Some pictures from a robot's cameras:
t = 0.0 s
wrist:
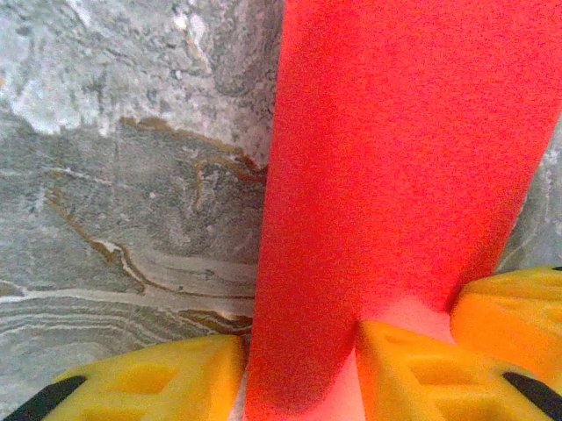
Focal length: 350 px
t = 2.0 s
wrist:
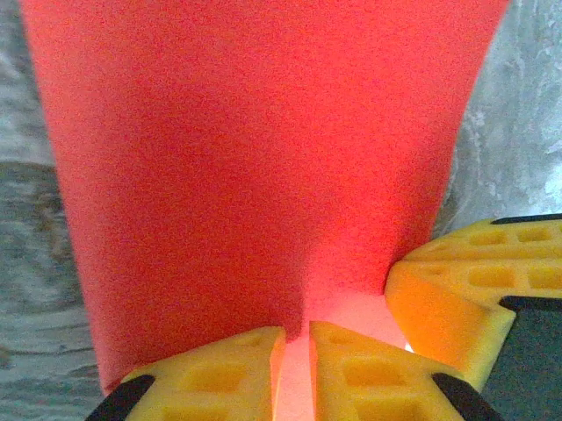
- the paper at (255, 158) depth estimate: 6.3 cm
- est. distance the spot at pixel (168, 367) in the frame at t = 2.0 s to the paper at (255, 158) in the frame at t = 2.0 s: 4.3 cm
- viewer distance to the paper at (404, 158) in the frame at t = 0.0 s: 7.8 cm
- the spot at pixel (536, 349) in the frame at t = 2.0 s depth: 7.1 cm
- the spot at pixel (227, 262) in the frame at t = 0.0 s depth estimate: 7.7 cm
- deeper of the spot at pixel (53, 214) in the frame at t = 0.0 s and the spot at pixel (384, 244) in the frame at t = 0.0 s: The spot at pixel (384, 244) in the frame at t = 0.0 s
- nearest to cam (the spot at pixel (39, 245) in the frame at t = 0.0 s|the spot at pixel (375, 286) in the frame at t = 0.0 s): The spot at pixel (39, 245) in the frame at t = 0.0 s
